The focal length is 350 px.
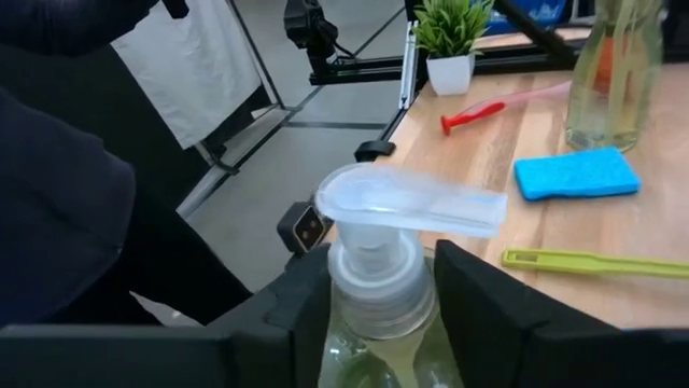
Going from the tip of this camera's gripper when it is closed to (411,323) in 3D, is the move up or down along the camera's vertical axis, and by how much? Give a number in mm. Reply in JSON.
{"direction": "down", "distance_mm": 18}

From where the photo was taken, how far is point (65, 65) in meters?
1.539

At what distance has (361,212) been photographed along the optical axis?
84 millimetres

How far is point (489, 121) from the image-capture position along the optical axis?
20.06 inches

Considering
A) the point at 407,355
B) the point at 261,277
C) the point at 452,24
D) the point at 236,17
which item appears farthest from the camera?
the point at 236,17

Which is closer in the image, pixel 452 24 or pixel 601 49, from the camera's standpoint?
pixel 601 49

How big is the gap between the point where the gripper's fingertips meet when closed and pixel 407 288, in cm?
1.6

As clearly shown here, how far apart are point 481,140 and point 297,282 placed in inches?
18.12

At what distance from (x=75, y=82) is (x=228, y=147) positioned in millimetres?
1096

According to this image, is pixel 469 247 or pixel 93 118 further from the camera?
pixel 93 118

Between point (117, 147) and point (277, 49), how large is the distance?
106.65 inches

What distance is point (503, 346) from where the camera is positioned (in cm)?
6.7

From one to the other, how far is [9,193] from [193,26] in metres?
2.089

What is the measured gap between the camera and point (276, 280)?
3.01 inches

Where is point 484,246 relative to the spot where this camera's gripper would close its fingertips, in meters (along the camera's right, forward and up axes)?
(0.130, 0.242, -0.032)

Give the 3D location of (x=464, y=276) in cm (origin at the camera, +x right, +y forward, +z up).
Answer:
(2.8, 8.2, -1.9)

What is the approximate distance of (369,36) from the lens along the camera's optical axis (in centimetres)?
350.0

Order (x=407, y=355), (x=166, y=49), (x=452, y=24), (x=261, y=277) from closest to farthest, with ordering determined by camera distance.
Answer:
(x=407, y=355)
(x=452, y=24)
(x=261, y=277)
(x=166, y=49)

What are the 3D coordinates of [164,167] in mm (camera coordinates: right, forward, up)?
(-1086, 2057, 172)

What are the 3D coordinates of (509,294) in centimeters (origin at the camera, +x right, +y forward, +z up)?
(3.3, 7.0, -2.0)

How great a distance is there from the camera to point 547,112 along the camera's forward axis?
0.484 metres

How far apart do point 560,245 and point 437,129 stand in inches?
10.19

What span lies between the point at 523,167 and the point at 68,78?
1.936 m

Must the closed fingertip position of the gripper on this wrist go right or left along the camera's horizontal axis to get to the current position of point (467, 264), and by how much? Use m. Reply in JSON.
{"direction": "right", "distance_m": 0.020}

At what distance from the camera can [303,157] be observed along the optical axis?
2.269m

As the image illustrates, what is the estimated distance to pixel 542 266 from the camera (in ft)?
1.014

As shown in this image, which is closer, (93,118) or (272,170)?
(93,118)
